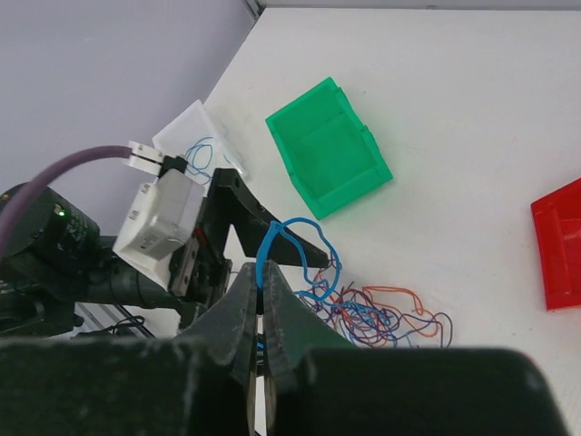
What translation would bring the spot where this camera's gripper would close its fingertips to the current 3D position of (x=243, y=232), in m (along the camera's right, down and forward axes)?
(-0.030, -0.006, 0.188)

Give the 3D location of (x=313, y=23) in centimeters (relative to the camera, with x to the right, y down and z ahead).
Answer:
(4.5, -39.1, 79.1)

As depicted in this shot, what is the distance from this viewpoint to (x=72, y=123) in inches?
27.84

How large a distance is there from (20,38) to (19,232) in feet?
1.767

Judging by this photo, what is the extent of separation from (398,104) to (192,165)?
15.28 inches

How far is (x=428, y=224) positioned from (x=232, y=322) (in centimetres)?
47.7

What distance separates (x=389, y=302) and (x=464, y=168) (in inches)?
8.03

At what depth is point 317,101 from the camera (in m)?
0.610

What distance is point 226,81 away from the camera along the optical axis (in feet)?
2.755

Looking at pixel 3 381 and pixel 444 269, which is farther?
pixel 444 269

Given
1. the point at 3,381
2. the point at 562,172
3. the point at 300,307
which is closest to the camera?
the point at 3,381

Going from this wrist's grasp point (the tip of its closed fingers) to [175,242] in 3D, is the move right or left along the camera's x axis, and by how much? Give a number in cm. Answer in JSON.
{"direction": "left", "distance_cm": 5.6}

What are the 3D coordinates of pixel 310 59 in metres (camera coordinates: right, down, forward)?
(0.037, -0.301, 0.750)

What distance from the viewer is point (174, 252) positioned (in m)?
0.257

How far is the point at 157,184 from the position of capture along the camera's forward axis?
0.733 ft

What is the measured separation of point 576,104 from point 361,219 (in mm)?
296

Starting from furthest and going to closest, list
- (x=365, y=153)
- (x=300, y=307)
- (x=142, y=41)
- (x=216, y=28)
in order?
(x=216, y=28)
(x=142, y=41)
(x=365, y=153)
(x=300, y=307)

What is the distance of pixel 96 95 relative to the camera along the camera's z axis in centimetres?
72.4

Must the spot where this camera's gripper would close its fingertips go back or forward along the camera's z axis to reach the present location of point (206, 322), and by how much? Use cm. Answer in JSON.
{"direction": "back", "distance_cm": 6.4}

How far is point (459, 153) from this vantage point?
0.544 metres

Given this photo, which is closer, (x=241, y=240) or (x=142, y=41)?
(x=241, y=240)

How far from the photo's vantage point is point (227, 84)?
0.834 metres

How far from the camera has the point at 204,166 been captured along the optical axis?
738 mm

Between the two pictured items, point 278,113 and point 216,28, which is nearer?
point 278,113

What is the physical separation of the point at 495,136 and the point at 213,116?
47.2 centimetres

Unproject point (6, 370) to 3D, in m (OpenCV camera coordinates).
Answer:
(-0.023, 0.012, 0.030)

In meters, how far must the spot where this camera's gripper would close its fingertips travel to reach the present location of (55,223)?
0.166
